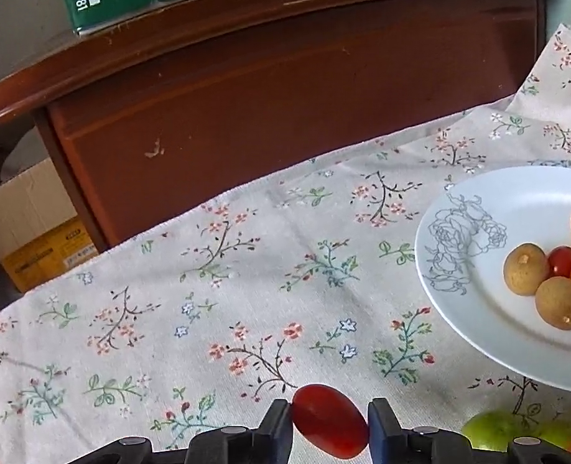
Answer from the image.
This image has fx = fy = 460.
The photo places the red cherry tomato near (330, 429) at a depth of 6 inches.
Of the dark wooden cabinet near (302, 74) and the cardboard box near (22, 236), the shallower in depth is the dark wooden cabinet.
Of the two, the floral tablecloth near (221, 317) and the spot at pixel (402, 191), the one nearest the camera is the floral tablecloth near (221, 317).
The depth of the plate near (458, 267) is 10 inches.
From the viewpoint of this photo, the spot at pixel (531, 139) is 14 inches away.
Ranking the spot at pixel (204, 376) and the spot at pixel (287, 188) by depth, the farther comes out as the spot at pixel (287, 188).
The estimated distance from the dark wooden cabinet near (302, 74) to the spot at pixel (20, 107) is 8 inches.
Going straight from the red cherry tomato near (330, 429) to the cardboard box near (22, 236) covers 17 inches.
